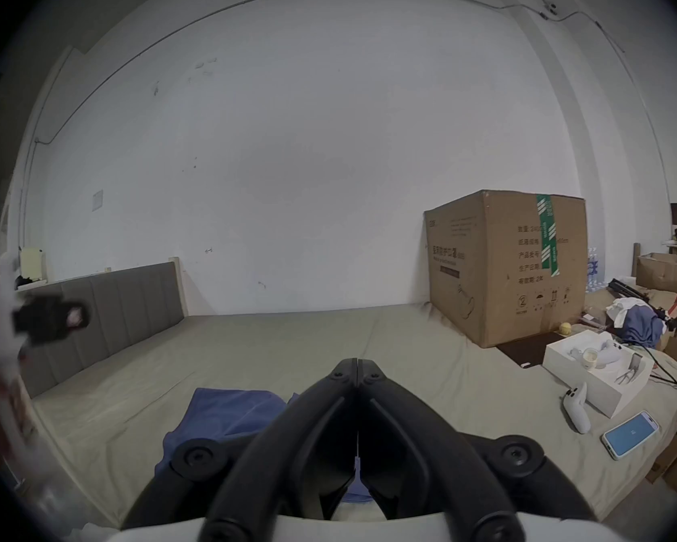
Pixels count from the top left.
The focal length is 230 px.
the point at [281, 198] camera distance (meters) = 1.193
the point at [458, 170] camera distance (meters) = 1.112
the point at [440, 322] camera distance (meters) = 0.889
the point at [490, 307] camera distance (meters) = 0.592
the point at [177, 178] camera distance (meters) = 1.202
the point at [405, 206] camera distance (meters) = 1.162
